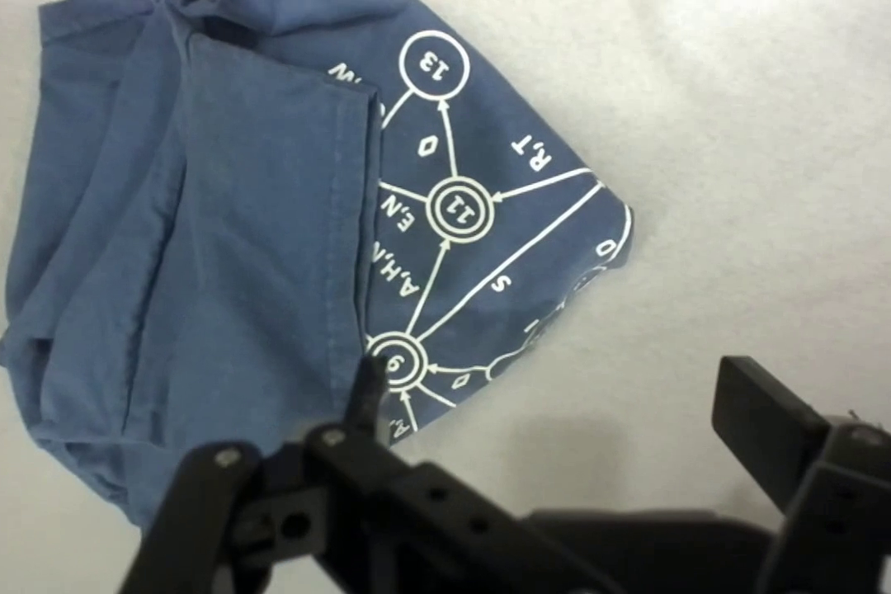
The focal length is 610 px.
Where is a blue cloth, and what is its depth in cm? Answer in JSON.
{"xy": [310, 203], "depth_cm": 26.8}
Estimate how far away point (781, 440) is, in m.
0.13
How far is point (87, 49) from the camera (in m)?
0.28
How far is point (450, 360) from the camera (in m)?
0.27
